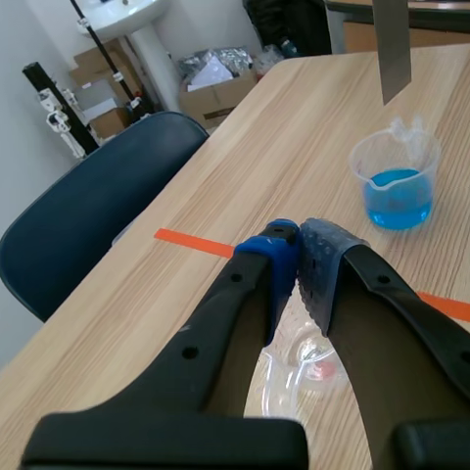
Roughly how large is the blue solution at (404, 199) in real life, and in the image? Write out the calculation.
Physical size ~ 7.2 cm
Edges: (363, 199), (432, 199)
Size in the image = 432 - 363 = 69 px
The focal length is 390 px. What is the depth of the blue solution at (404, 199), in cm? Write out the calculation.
Distance = focal length * physical size / size in the image = 390 * 7.2 / 69 = 40.7 cm
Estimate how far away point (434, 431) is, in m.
0.048
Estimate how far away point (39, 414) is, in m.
0.437
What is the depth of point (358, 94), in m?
0.678
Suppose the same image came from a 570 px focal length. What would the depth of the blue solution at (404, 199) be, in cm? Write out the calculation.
Distance = focal length * physical size / size in the image = 570 * 7.2 / 69 = 59.5 cm
